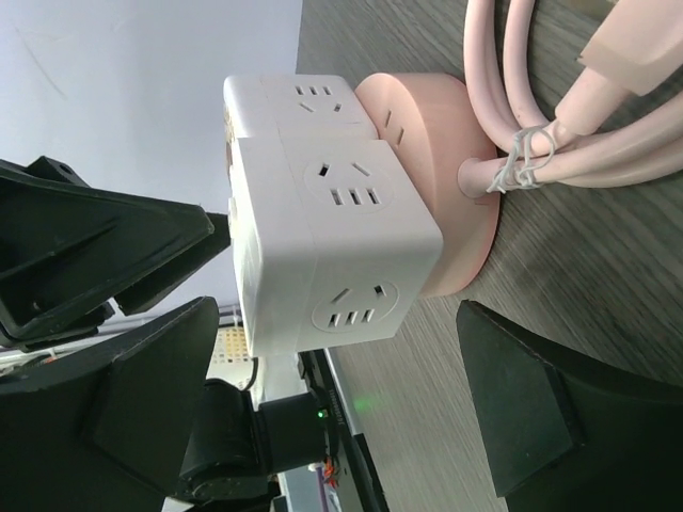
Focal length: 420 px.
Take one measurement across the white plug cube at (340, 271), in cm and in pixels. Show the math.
Real size ≈ 7.7 cm
Edges: (325, 139), (349, 344)
Size in the image = √((349 - 325)² + (344 - 139)²) = 206 px
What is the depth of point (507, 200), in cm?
14.9
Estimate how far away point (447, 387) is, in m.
0.204
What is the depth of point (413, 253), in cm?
13.0
